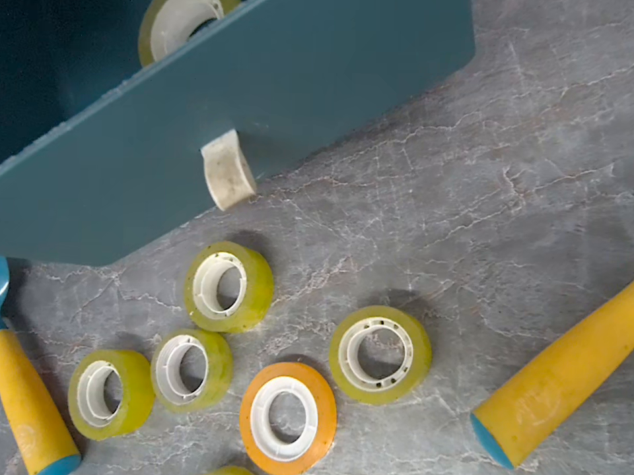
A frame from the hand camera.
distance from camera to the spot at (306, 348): 24.5 cm.
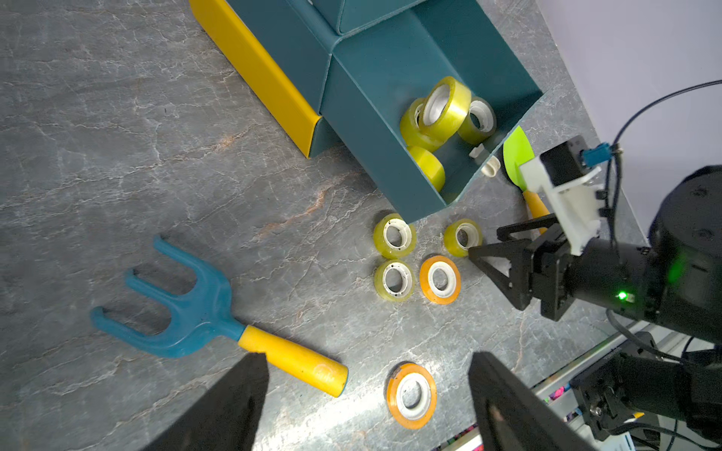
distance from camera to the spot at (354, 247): 28.8 cm.
